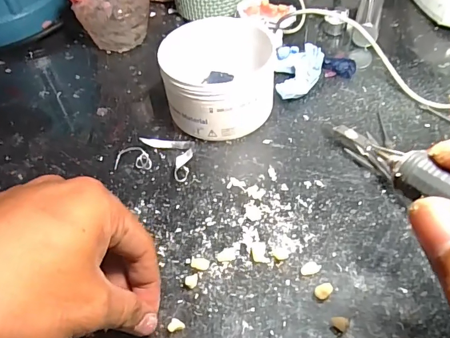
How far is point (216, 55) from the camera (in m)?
0.319
